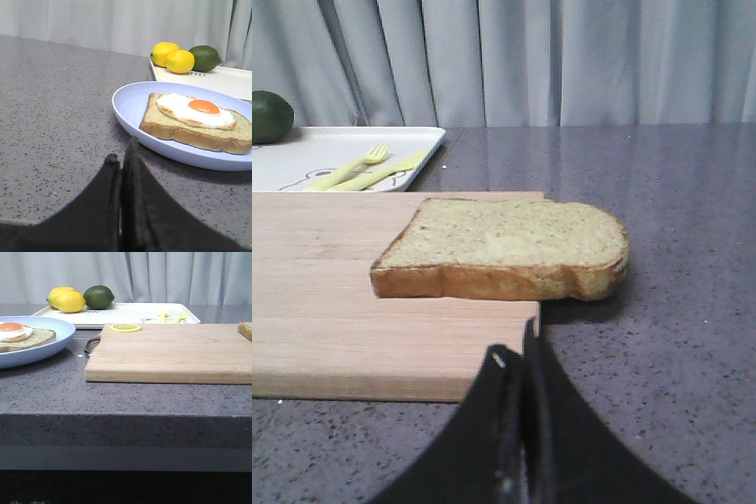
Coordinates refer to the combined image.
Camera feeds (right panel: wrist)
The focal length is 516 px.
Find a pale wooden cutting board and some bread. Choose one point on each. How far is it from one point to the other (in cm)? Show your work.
Pale wooden cutting board: at (303, 294), depth ≈ 29.3 cm
Bread: at (506, 249), depth ≈ 29.7 cm
Gap in the image plane ≈ 11.7 cm
Depth gap = 29.7 - 29.3 = 0.4 cm
Straight-line distance = √(gap in the image plane² + depth gap²) = √(11.7² + 0.4²) = 11.7 cm
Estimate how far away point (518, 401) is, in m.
0.092
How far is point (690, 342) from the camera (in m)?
0.269
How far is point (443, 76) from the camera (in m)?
0.732
